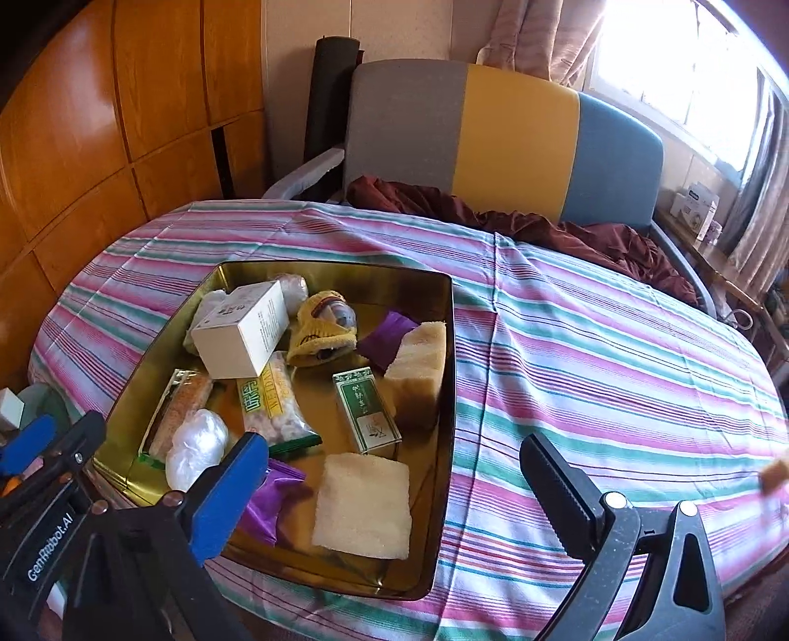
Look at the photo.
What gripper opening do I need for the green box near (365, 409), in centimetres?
Just about 2.7 centimetres.
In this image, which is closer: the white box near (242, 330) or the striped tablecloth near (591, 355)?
The white box, it seems.
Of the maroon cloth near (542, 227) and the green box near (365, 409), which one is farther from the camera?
The more distant is the maroon cloth.
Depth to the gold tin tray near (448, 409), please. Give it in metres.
Approximately 0.200 metres.
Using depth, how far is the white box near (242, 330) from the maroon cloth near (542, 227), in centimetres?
It's about 48.3 centimetres.
